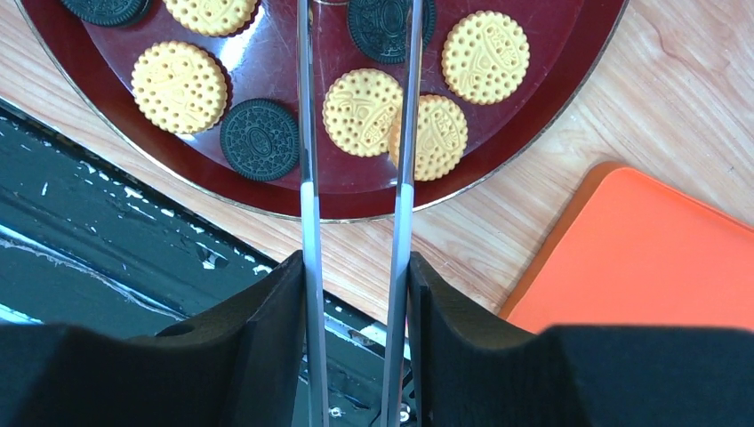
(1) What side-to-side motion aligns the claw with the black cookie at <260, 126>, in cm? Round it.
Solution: 6 centimetres to the left
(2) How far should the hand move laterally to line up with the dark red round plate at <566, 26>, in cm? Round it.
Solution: 11 centimetres to the right
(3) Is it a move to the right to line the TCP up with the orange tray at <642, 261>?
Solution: Yes
